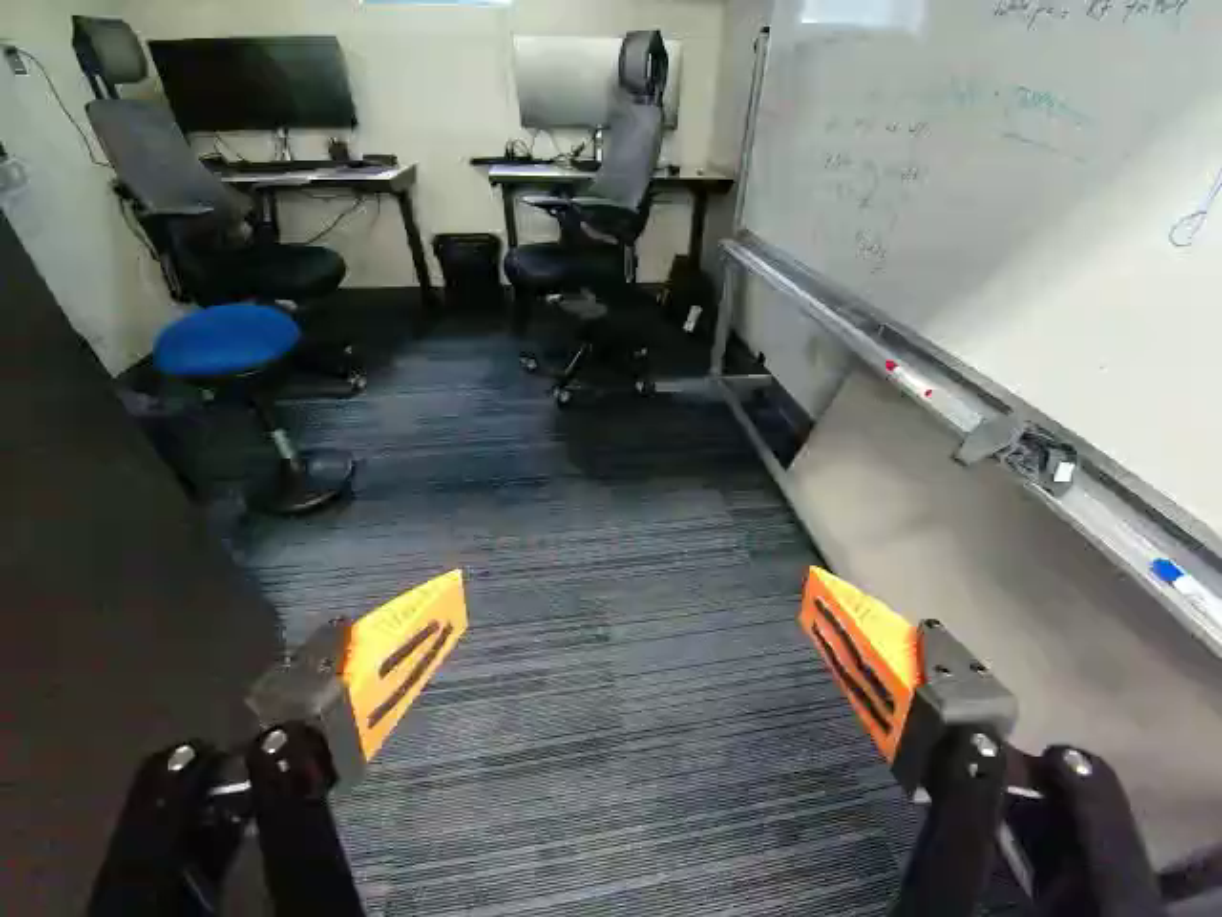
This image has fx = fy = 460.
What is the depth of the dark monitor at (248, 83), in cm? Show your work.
Physical size ≈ 79.6 cm
Edges: (164, 86), (345, 80)
Size in the image = sqrt((345 - 164)^2 + (86 - 80)^2) = 181 px
Distance = focal length * physical size / size in the image = 460 * 79.6 / 181 = 202.3 cm
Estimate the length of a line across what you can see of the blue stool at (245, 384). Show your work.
Physical size ≈ 59.8 cm
Edges: (208, 310), (309, 511)
Size in the image = sqrt((309 - 208)^2 + (511 - 310)^2) = 225 px
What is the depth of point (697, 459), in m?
1.709
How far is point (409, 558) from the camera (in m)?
1.314
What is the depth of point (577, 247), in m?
1.955
